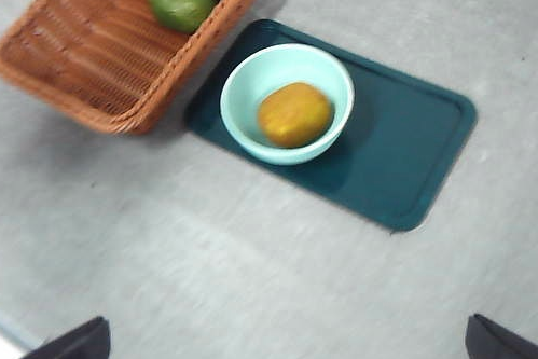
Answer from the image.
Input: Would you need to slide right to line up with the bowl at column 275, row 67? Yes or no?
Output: No.
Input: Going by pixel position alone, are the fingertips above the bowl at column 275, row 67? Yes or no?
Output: No.
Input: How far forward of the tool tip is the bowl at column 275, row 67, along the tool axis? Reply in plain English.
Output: Measured along the approach axis, the fingertips are short of the bowl at column 275, row 67 by 39.3 centimeters.
